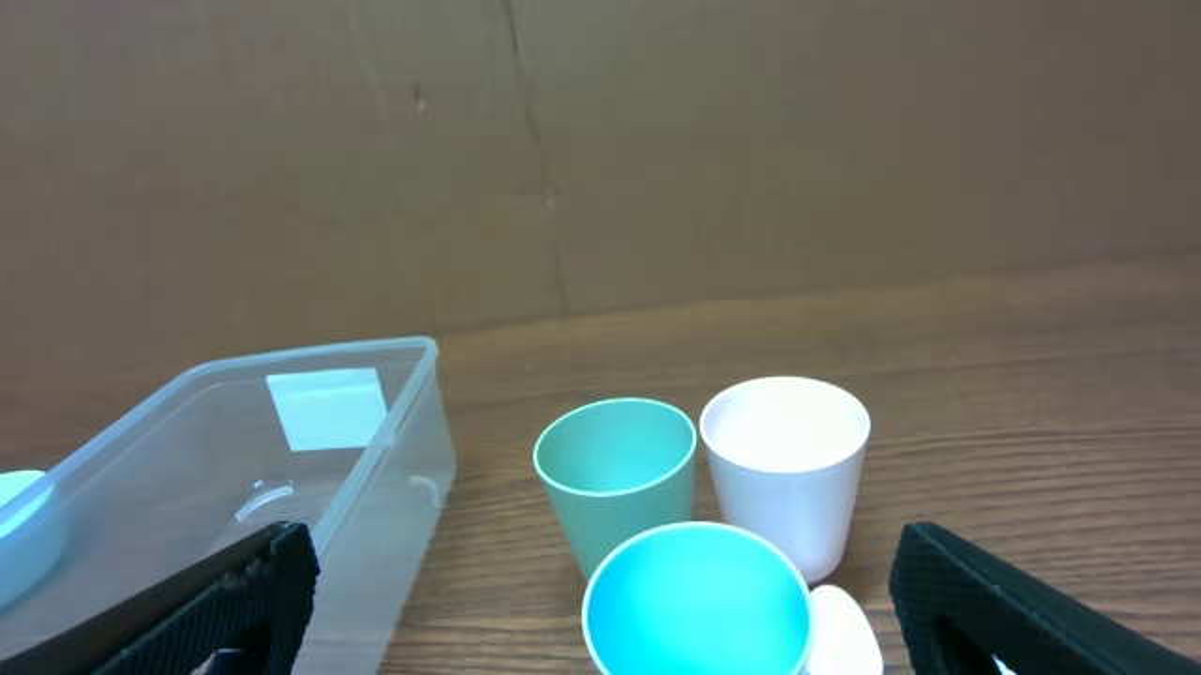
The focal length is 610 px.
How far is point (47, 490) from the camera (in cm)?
30.8
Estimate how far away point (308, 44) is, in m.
0.542
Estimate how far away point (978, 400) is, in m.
0.407
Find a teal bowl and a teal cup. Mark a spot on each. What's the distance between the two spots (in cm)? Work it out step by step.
Teal bowl: at (699, 591), depth ≈ 24.1 cm
Teal cup: at (614, 450), depth ≈ 33.2 cm
Difference in the image plane ≈ 4.9 cm
Depth difference = 33.2 - 24.1 = 9.1 cm
Distance = sqrt(difference in the image plane^2 + depth difference^2) = sqrt(4.9^2 + 9.1^2) = 10.3 cm
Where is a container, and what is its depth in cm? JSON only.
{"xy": [297, 434], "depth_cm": 43.0}
